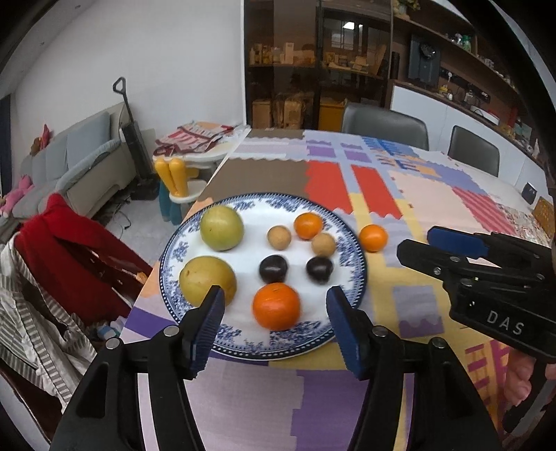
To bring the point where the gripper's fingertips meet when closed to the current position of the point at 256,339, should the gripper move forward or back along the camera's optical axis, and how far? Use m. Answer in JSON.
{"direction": "forward", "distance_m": 0.022}

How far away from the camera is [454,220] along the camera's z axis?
0.29m

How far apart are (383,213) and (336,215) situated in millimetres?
90

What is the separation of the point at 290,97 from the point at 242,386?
1426 mm

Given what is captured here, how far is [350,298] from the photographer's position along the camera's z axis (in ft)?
0.58

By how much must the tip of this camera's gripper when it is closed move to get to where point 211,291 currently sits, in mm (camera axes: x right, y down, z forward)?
(-34, -5, -22)

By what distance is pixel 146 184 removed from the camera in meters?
1.62

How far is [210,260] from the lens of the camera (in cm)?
16.5

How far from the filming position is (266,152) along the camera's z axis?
1.479 feet

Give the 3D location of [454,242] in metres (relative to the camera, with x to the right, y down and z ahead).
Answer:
(0.140, 0.005, 0.125)

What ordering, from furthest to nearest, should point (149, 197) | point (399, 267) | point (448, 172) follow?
1. point (149, 197)
2. point (448, 172)
3. point (399, 267)

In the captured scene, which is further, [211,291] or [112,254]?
[112,254]

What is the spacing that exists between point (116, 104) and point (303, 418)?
7.256 ft

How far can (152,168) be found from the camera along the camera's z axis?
161.0 centimetres

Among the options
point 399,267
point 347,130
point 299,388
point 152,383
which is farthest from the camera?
point 347,130

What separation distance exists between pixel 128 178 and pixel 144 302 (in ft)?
6.52

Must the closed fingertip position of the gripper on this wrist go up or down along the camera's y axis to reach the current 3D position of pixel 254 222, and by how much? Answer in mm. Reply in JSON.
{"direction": "up", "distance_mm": 51}

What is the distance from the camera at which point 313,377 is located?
139 millimetres

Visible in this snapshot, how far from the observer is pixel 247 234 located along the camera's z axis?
0.25 meters

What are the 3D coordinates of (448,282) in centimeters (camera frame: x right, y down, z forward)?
(8.6, 2.3, 7.9)

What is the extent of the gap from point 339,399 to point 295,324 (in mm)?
74

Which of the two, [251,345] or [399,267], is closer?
[251,345]

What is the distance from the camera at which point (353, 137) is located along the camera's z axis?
1.892 ft

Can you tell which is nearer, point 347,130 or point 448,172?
point 448,172

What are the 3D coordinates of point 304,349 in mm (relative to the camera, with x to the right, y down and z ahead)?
(21, 85, 143)

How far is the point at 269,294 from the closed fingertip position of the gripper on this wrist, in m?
0.03

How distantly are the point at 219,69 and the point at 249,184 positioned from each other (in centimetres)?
140.5
